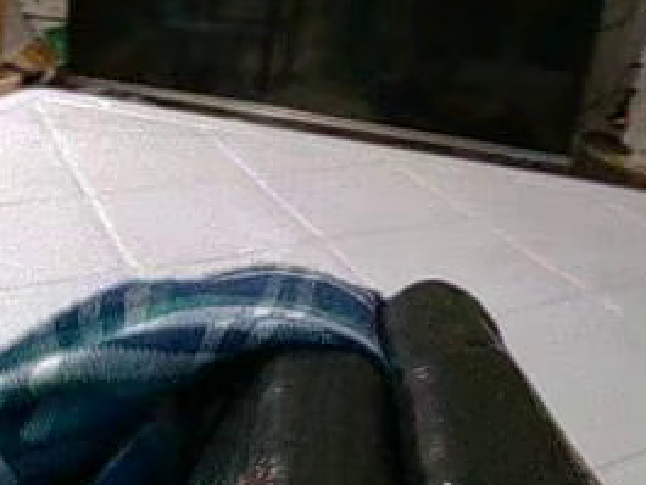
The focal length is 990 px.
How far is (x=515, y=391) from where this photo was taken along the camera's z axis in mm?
74

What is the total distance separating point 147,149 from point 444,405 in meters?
0.590

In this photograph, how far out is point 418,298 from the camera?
0.086 m

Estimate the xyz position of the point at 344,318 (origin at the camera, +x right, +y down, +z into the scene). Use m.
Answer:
(0.002, 0.006, 0.084)

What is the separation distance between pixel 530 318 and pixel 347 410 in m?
0.400

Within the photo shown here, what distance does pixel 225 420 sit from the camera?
0.246ft

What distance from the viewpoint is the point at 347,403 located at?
7.2cm

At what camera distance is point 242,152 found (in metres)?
0.659

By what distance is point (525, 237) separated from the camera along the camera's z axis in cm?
56.0

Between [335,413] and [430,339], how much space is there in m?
0.013

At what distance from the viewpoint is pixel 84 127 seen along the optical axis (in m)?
0.678

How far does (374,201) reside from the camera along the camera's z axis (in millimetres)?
592

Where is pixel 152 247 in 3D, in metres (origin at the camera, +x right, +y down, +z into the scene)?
(-0.085, 0.003, 0.487)

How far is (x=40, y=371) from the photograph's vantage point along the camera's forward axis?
88mm

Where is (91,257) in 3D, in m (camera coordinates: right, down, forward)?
(-0.111, 0.007, 0.466)

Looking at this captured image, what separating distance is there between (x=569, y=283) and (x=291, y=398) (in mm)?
450

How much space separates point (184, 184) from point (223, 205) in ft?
0.138
